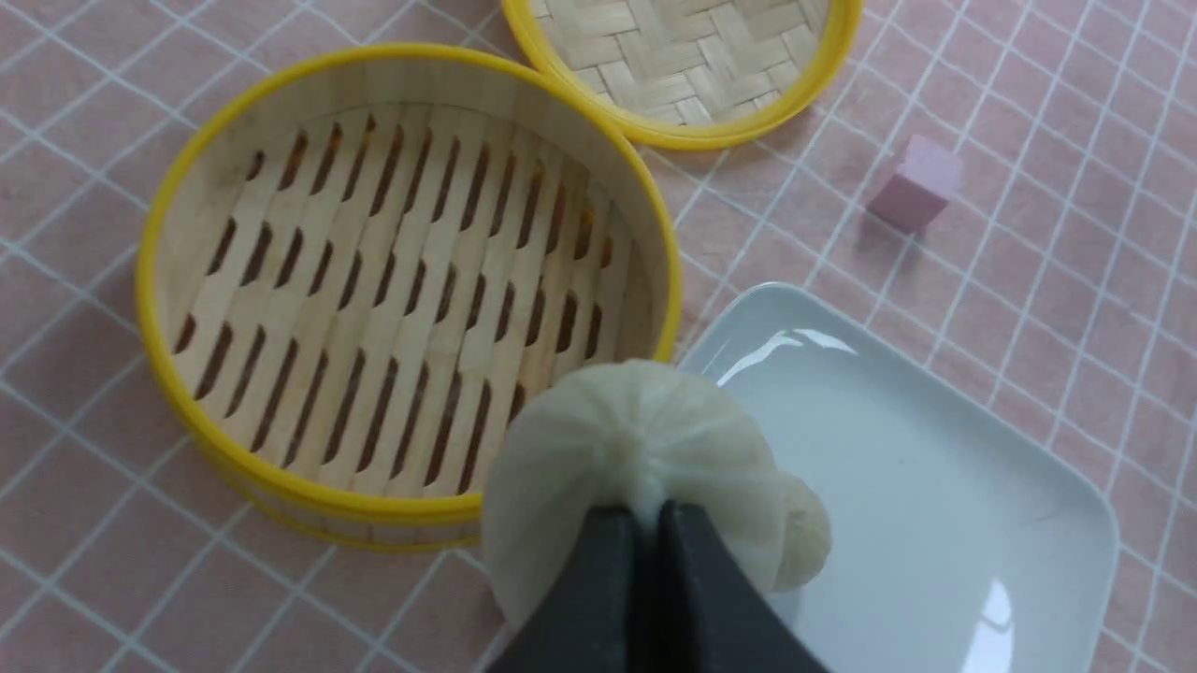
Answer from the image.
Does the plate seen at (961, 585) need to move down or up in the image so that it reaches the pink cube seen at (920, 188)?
up
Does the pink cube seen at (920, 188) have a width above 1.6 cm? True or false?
true
